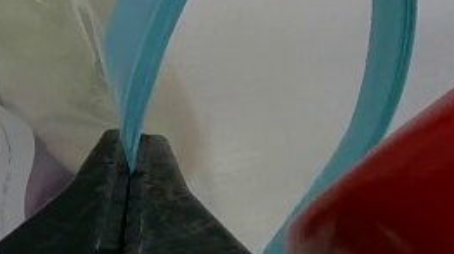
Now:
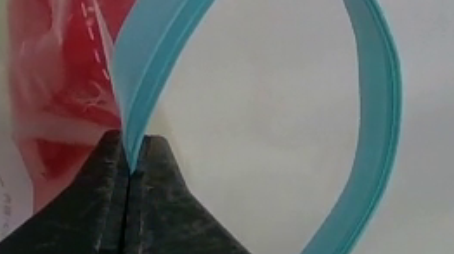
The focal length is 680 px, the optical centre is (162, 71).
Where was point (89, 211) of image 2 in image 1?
on the gripper
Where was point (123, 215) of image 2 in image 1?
on the gripper
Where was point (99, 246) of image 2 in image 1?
on the gripper
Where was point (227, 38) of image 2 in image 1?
[228, 28]
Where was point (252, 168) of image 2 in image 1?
[251, 157]
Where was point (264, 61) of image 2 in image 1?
[264, 51]
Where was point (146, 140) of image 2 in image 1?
on the gripper
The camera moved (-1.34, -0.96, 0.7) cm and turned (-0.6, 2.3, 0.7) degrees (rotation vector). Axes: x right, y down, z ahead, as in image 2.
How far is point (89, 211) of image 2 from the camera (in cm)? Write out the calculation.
Match in image 1: it moves with the camera, so can't triangulate
Estimated depth ≈ 9.7 cm
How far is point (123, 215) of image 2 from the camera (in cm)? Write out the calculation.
Match in image 1: it moves with the camera, so can't triangulate
Estimated depth ≈ 9.7 cm
